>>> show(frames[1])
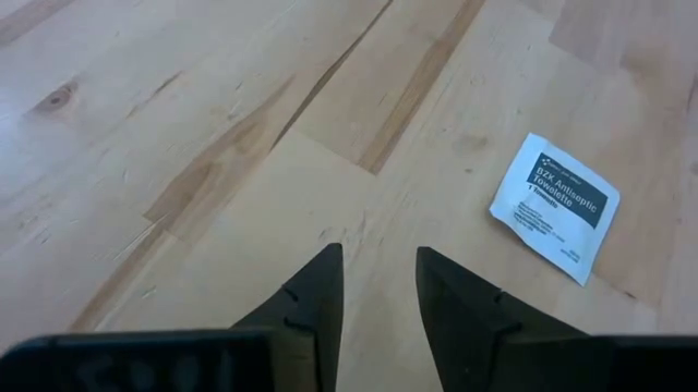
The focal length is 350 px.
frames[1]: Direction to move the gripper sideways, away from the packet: left.
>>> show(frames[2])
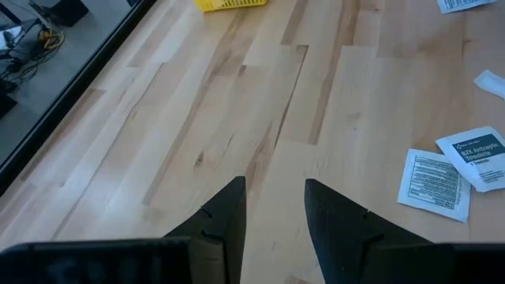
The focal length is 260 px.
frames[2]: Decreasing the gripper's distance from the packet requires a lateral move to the right.
